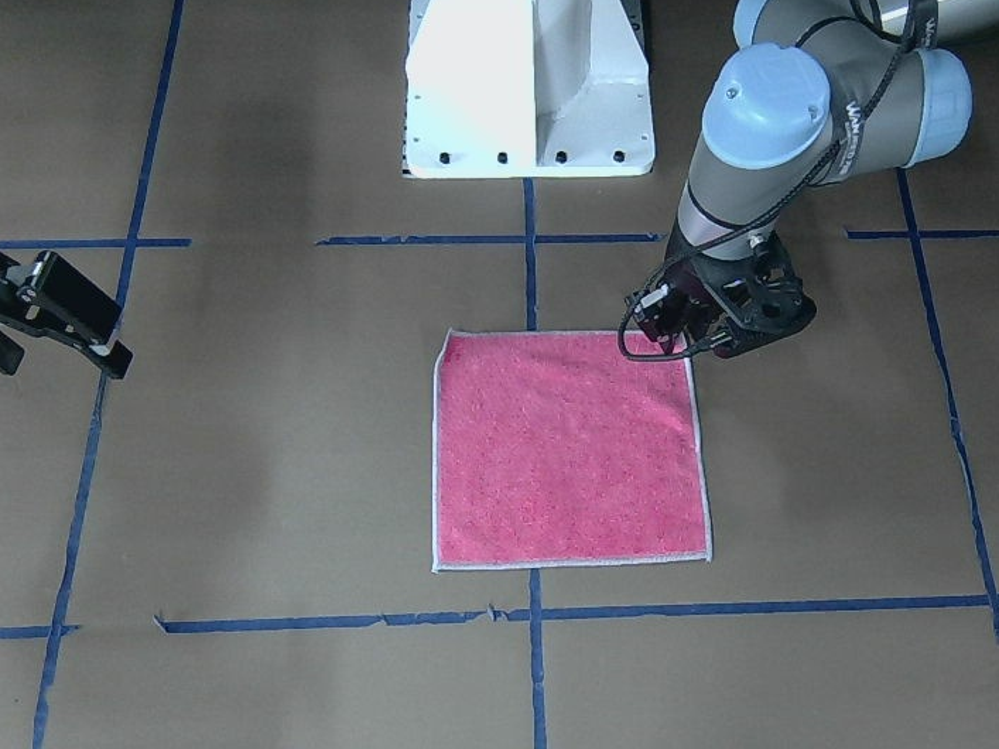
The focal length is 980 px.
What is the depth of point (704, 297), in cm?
80.2
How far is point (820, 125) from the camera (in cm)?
63.9
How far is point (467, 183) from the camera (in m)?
1.02
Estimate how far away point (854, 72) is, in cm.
66.6
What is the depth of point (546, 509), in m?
0.87
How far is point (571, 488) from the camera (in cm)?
88.0
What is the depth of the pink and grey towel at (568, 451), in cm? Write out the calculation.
Actual span ≈ 24.9 cm
Edge pixels: (433, 451), (704, 451)
Span in the image = 704 - 433 = 271 px
Distance from the camera = focal length × actual span / span in the image = 980 × 24.9 / 271 = 90.0 cm
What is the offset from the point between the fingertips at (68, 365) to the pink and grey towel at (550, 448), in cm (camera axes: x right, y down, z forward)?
31.7, 4.5, 22.7
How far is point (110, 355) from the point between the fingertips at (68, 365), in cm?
6.1
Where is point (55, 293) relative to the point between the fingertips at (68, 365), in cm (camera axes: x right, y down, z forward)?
4.7, -2.8, -9.9
